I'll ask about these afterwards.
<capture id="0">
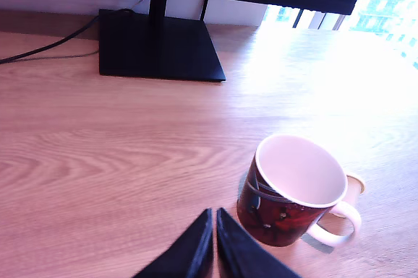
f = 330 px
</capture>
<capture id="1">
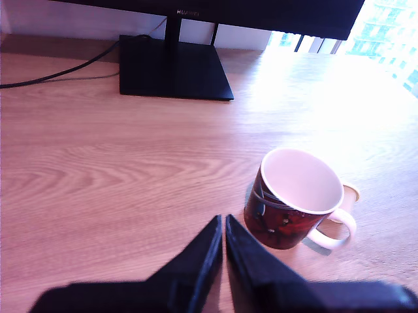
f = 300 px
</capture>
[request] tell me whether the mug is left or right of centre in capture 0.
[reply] right
